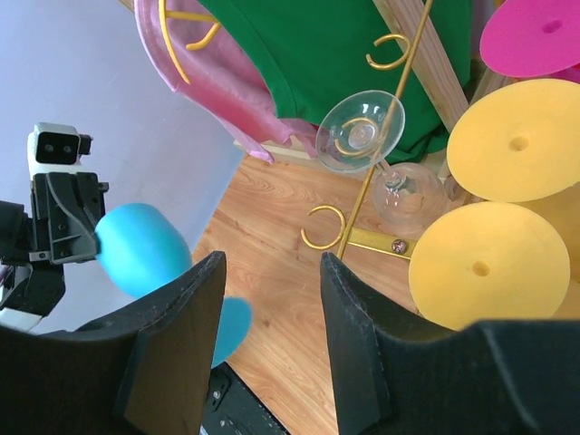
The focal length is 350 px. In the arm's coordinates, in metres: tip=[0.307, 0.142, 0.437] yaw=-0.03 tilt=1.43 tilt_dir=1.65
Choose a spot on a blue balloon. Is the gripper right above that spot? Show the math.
Blue balloon: pixel (146, 254)
Going straight down, the gripper lands at: (367, 308)
Gap right in the image ≈ -0.198 m
Gap up in the image ≈ 0.075 m
Image right, in the arm's axes = (cos(yaw), sin(yaw)) = (cos(-0.03), sin(-0.03)) = (1.000, -0.030)
Image up, in the arm's axes = (-sin(yaw), cos(yaw)) = (0.030, 1.000)
Move = gap right × image right + gap up × image up = -0.198 × (1.000, -0.030) + 0.075 × (0.030, 1.000) = (-0.196, 0.081) m
Target = tip + move = (0.307, 0.142) + (-0.196, 0.081) = (0.111, 0.223) m
Distance to move = √((-0.196)² + 0.081²) = 0.212 m
Lined up (within 0.02 m)? 0.212 ≥ 0.02, so no
